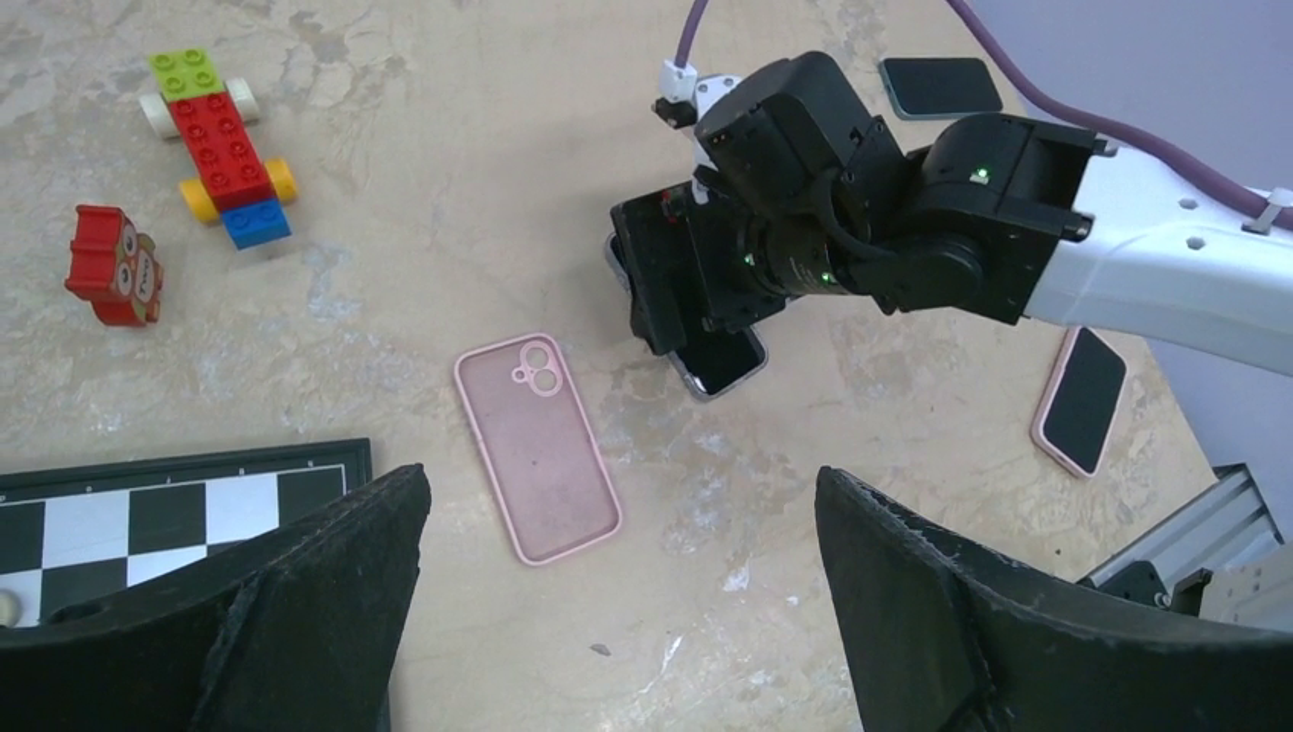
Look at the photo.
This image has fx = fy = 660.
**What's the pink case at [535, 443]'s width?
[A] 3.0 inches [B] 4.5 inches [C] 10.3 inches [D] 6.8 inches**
[A]

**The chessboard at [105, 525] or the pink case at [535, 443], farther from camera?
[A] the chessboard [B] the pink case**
[B]

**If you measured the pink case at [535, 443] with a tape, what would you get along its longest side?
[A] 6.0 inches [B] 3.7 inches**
[A]

